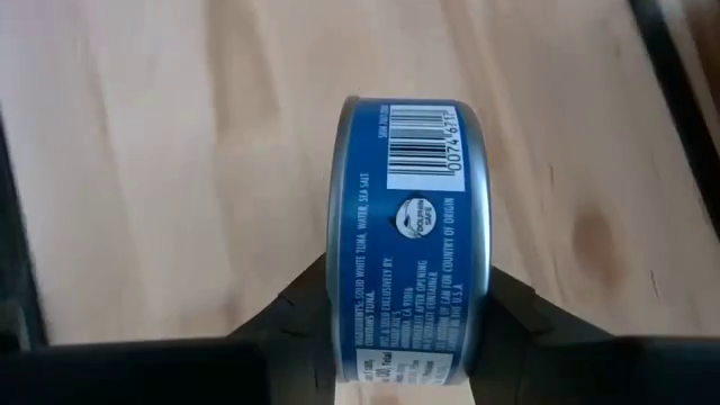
Q: distance between point column 59, row 185 and the blue tin located at column 411, row 242? (in cm) A rough figure will do.

19cm

Q: distance between point column 19, row 120 and point column 10, row 106? (in cm) A rough figure will do.

1cm

Q: distance between point column 268, row 23 and point column 105, row 233? (in cm) A rough figure will do.

13cm

Q: distance between point column 647, row 255 and point column 422, row 377? (in cm) A rough figure will do.

13cm

how far away is the blue tin located at column 411, row 242 from the camera in this shot
(in cm) A rough figure will do.

8cm

Hey, which is nearer the camera, point column 10, row 106 or point column 647, row 255?

point column 647, row 255

depth from camera for point column 59, row 185
(in cm) A rough figure will do.

17cm

Tell me the distance from the viewpoint to point column 105, row 233. (in cm) A rough figure will do.

17cm

